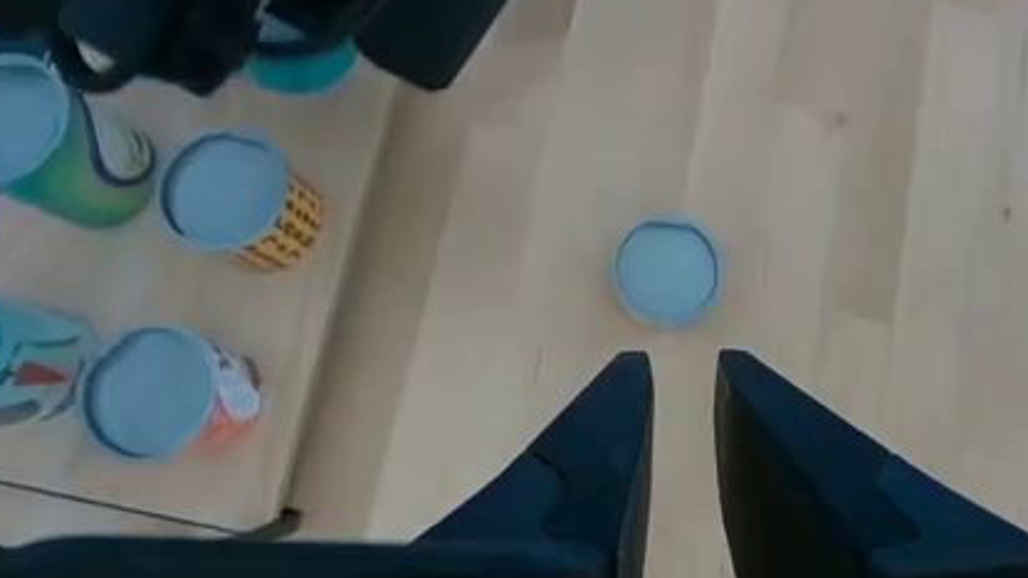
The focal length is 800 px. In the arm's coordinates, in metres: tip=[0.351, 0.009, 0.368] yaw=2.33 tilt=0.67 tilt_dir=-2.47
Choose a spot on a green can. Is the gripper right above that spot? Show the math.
Green can: pixel (6, 127)
Where the gripper would land: (581, 480)
Offset right in the image ≈ -0.276 m
Offset up in the image ≈ 0.155 m
Image right, in the arm's axes = (cos(yaw), sin(yaw)) = (cos(2.33), sin(2.33)) = (-0.688, 0.725)
Image up, in the arm's axes = (-sin(yaw), cos(yaw)) = (-0.725, -0.688)
Move = offset right × image right + offset up × image up = -0.276 × (-0.688, 0.725) + 0.155 × (-0.725, -0.688) = (0.078, -0.307) m
Target = tip + move = (0.351, 0.009) + (0.078, -0.307) = (0.429, -0.298) m
Distance to move = √(0.078² + (-0.307)²) = 0.317 m
Lined up (within 0.02 m)? 0.317 ≥ 0.02, so no
